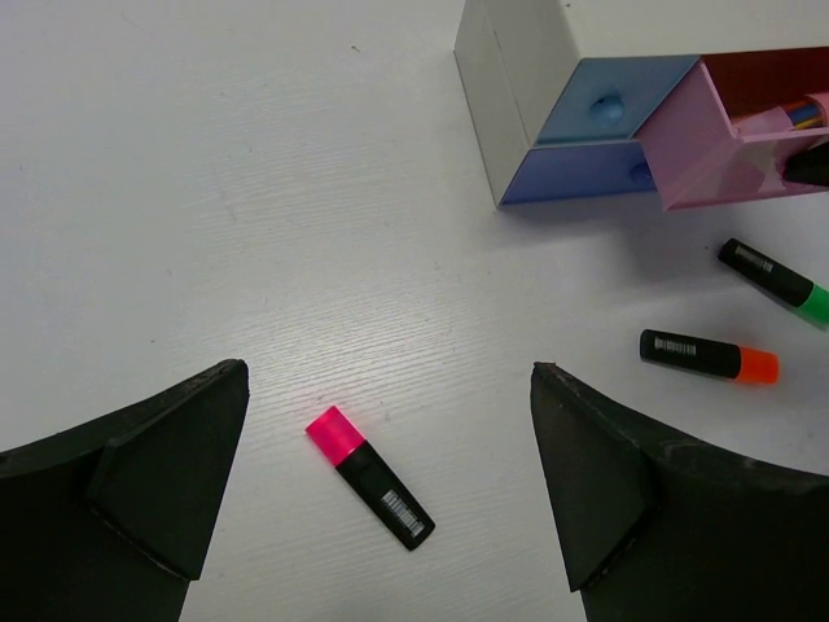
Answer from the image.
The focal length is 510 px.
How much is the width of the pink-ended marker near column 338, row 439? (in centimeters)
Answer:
approximately 2.6 cm
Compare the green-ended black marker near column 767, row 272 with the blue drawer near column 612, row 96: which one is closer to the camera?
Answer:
the blue drawer
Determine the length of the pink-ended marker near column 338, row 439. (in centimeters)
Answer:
approximately 10.3 cm
